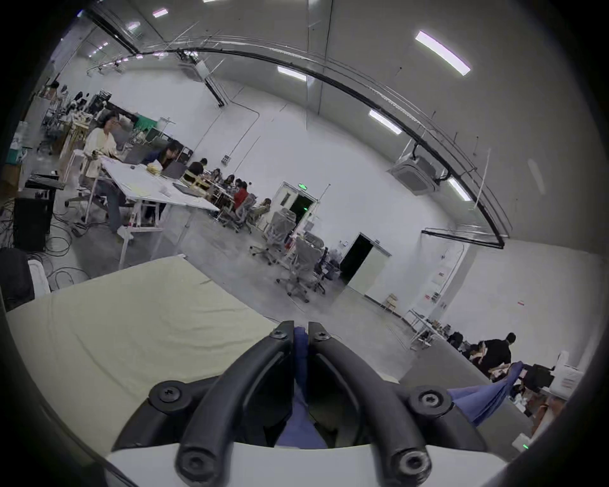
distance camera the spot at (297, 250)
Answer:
288.8 cm
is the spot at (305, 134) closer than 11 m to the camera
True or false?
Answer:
true
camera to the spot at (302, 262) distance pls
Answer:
286.4 cm
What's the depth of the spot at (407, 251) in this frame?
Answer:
693.9 cm
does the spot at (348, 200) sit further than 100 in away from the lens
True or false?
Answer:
true
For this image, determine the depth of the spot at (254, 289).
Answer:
242.7 cm
